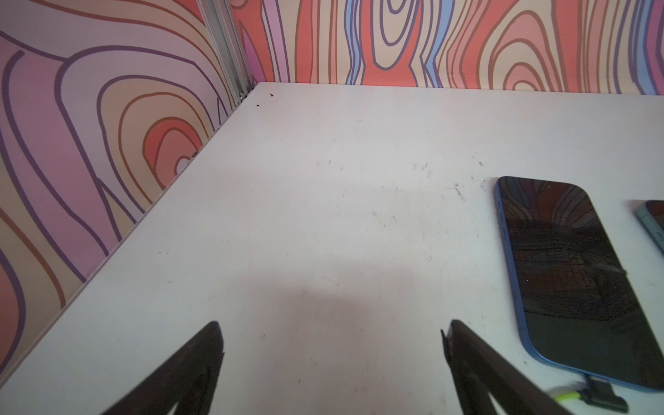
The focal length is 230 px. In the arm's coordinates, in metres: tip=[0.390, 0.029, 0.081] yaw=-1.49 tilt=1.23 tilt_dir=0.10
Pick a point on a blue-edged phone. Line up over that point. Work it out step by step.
Blue-edged phone: at (584, 329)
Going straight down, the gripper lands at: (337, 370)
Gap right in the image ≈ 0.156 m
Gap up in the image ≈ 0.018 m
Image right, in the arm's axes = (cos(yaw), sin(yaw)) = (cos(-1.49), sin(-1.49)) = (0.081, -0.997)
Image up, in the arm's axes = (-sin(yaw), cos(yaw)) = (0.997, 0.081)
Move = gap right × image right + gap up × image up = 0.156 × (0.081, -0.997) + 0.018 × (0.997, 0.081) = (0.031, -0.154) m
Target = tip + move = (0.390, 0.029) + (0.031, -0.154) = (0.421, -0.125) m
Length of the move = √(0.031² + (-0.154)²) = 0.157 m
Lined up before moving (within 0.02 m)? 0.157 ≥ 0.02, so no
